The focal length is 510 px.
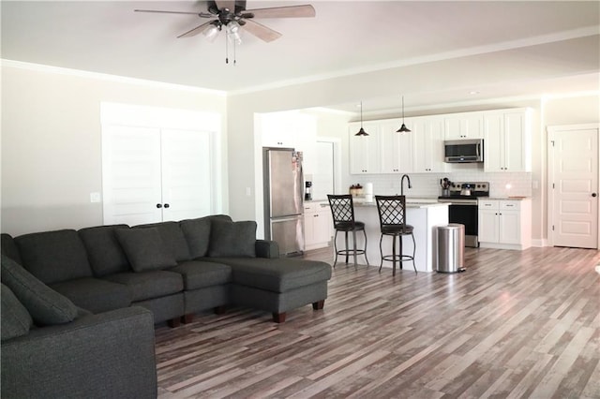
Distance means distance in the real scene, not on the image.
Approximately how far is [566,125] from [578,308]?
4739mm

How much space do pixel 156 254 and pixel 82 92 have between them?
8.10ft

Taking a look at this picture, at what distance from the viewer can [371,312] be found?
502 centimetres

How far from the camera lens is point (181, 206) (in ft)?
23.6

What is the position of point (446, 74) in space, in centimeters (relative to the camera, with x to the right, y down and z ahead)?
(160, -137, 556)

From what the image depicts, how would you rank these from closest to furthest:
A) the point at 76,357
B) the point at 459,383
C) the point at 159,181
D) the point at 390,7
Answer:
the point at 76,357
the point at 459,383
the point at 390,7
the point at 159,181

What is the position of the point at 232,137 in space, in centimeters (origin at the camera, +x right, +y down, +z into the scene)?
(-103, -94, 771)

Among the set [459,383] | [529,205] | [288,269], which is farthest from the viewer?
[529,205]

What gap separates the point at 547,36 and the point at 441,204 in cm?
300

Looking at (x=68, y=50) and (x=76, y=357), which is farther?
(x=68, y=50)

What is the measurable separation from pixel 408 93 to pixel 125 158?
11.9 feet

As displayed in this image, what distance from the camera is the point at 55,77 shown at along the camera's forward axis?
5.79 meters

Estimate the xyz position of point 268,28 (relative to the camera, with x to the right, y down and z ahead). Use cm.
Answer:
(-24, -132, 394)

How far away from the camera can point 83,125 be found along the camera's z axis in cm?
605

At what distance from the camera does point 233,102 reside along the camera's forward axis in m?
7.65

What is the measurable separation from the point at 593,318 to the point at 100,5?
4967 mm

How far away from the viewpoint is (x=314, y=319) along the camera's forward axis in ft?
15.7

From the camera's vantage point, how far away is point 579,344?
399 cm

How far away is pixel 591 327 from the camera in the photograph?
174 inches

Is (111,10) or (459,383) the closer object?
(459,383)

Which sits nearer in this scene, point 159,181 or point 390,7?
point 390,7

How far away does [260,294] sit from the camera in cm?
477

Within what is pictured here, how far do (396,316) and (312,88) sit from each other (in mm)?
3204
